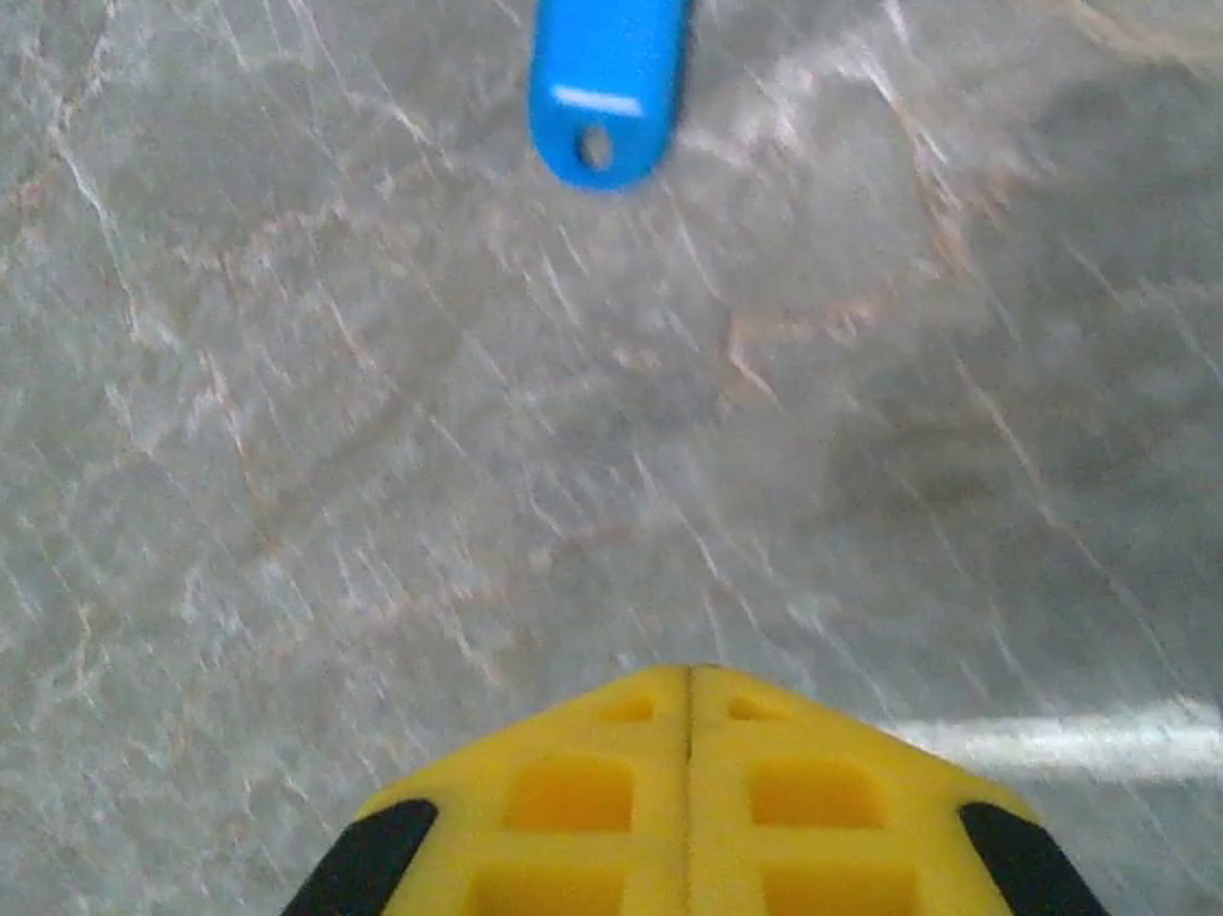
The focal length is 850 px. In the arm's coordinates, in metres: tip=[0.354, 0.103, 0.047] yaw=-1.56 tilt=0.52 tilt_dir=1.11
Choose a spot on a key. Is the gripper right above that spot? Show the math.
Key: pixel (619, 16)
Going straight down, the gripper lands at: (791, 600)
Offset right in the image ~ -0.022 m
Offset up in the image ~ 0.076 m
Image right, in the arm's axes = (cos(yaw), sin(yaw)) = (cos(-1.56), sin(-1.56)) = (0.011, -1.000)
Image up, in the arm's axes = (-sin(yaw), cos(yaw)) = (1.000, 0.011)
Move = offset right * image right + offset up * image up = -0.022 * (0.011, -1.000) + 0.076 * (1.000, 0.011) = (0.076, 0.023) m
New position = tip + move = (0.354, 0.103) + (0.076, 0.023) = (0.430, 0.126) m
Length of the move = sqrt(0.076**2 + 0.023**2) = 0.079 m
Lined up (within 0.02 m)? 0.079 >= 0.02, so no
